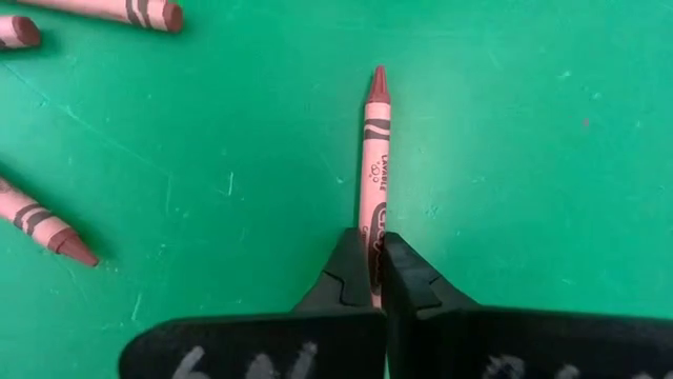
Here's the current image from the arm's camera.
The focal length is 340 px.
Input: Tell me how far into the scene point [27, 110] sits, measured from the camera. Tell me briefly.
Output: It's about 103 millimetres away.
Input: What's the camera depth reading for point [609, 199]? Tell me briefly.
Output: The camera is 120 millimetres from point [609, 199].
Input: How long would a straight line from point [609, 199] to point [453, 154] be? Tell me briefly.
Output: The distance is about 59 millimetres.
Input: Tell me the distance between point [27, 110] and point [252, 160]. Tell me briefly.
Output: Roughly 69 millimetres in a straight line.
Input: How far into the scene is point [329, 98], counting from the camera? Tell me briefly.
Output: Estimated at 112 millimetres.
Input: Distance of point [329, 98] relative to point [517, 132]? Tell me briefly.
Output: Best guess: 66 millimetres.
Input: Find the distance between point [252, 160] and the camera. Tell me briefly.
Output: 109 millimetres, roughly.
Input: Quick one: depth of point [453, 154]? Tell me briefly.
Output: The depth is 116 millimetres.
